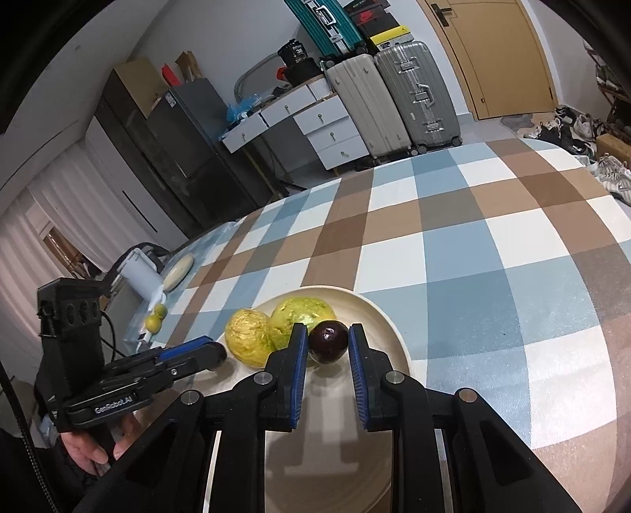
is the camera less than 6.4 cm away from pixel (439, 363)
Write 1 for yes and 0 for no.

0

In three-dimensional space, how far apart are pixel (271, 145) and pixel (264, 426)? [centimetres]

235.6 cm

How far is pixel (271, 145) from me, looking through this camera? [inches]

78.9 in

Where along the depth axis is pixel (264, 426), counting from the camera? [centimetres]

6.6 cm

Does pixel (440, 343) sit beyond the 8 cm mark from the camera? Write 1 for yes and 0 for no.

1

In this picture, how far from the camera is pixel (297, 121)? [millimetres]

1416 mm

